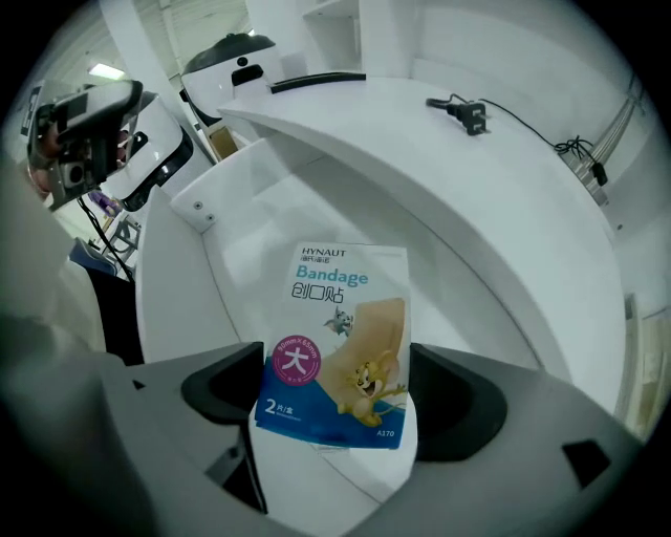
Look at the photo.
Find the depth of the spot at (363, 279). ~9.3cm
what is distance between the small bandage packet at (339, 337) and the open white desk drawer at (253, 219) ~24.9cm
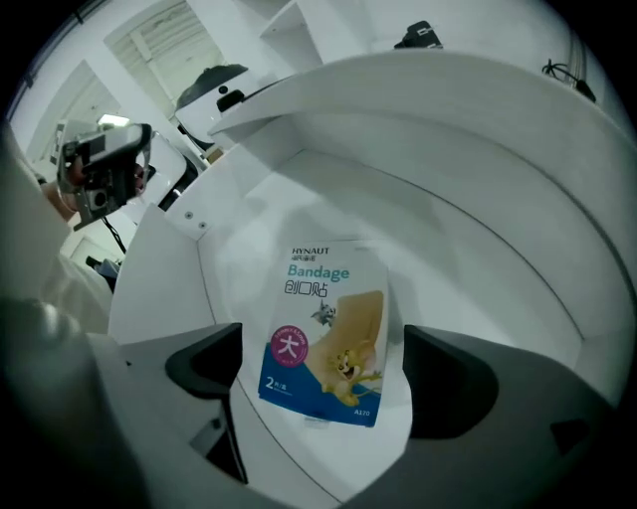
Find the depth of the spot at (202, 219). ~25.3cm
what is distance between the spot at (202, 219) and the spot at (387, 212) ~32.1cm
